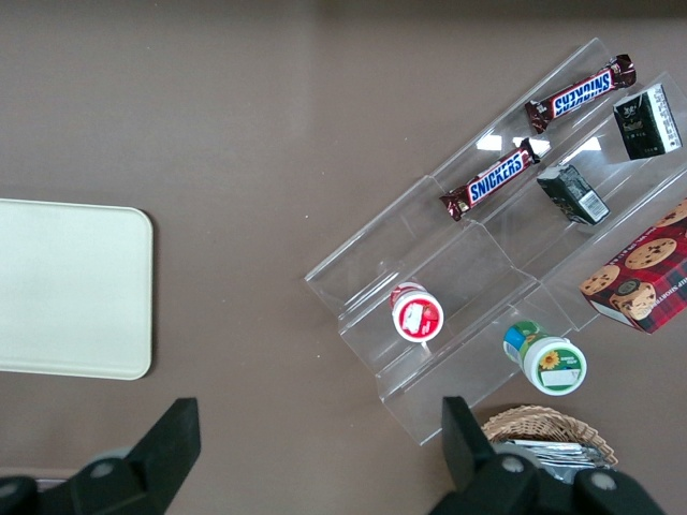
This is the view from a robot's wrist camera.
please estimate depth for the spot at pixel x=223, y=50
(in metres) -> about 0.580 metres
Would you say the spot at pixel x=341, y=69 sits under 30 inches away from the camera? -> yep
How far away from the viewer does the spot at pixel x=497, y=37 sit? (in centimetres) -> about 56.7 centimetres
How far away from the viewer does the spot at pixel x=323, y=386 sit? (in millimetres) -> about 632 millimetres
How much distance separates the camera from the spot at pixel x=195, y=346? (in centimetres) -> about 63.3 centimetres
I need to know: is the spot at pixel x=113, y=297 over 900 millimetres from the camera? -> nope
